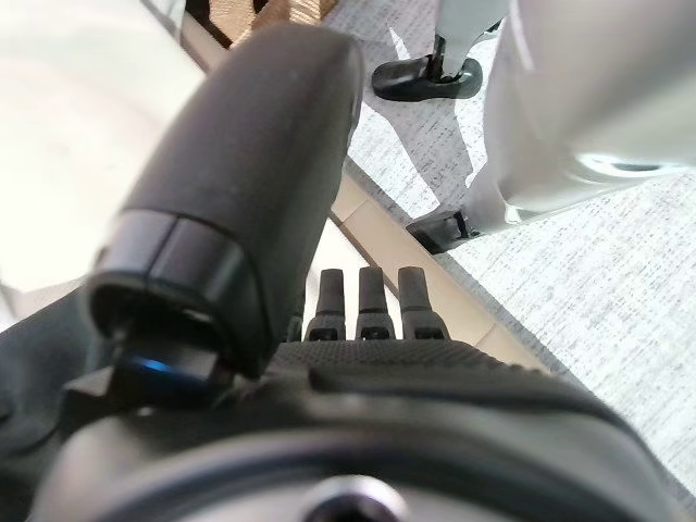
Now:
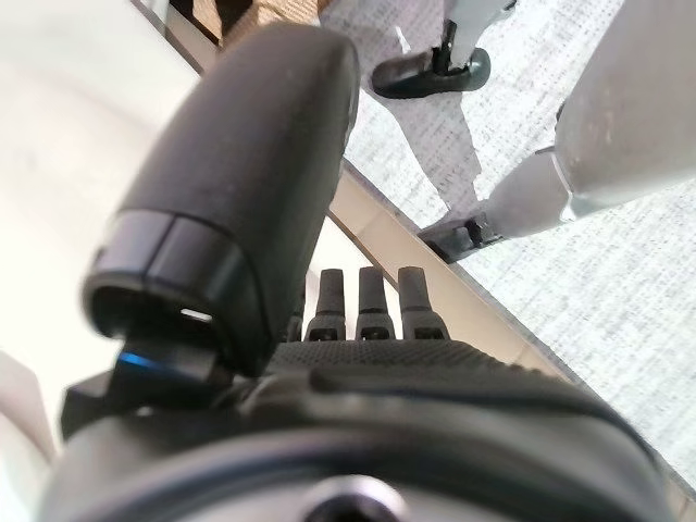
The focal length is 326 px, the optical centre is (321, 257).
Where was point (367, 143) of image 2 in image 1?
[365, 139]
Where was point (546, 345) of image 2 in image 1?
[531, 333]
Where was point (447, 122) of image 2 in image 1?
[442, 119]
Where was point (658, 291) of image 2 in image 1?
[643, 284]
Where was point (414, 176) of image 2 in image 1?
[409, 171]
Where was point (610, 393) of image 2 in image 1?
[594, 381]
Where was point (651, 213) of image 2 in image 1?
[638, 208]
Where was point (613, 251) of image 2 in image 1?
[599, 244]
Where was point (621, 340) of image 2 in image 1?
[605, 330]
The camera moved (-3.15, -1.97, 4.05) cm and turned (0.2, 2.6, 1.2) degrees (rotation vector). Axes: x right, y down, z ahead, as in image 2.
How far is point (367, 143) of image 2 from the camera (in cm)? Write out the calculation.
In image 1: (365, 139)
Lens distortion: small
With the camera's turn undone = (365, 139) rotated by (-0.2, -2.6, -1.2) degrees = (348, 140)
Parallax in x = 348 - 367 = -19 px
Pixels from centre = 348 - 321 = 27 px
Depth = (focal length * move right - pixels from centre * move ahead) / parallax = (326 * (-3.15) - 27 * 4.05) / (-19) = (-1026.9 - 109.35) / (-19) = -1136.25 / (-19) = 59.8 cm
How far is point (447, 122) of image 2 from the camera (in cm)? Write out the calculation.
In image 1: (442, 119)
Lens distortion: small
With the camera's turn undone = (442, 119) rotated by (-0.2, -2.6, -1.2) degrees = (422, 120)
Parallax in x = 422 - 447 = -25 px
Pixels from centre = 422 - 321 = 101 px
Depth = (focal length * move right - pixels from centre * move ahead) / parallax = (326 * (-3.15) - 101 * 4.05) / (-25) = (-1026.9 - 409.05) / (-25) = -1435.95 / (-25) = 57.4 cm
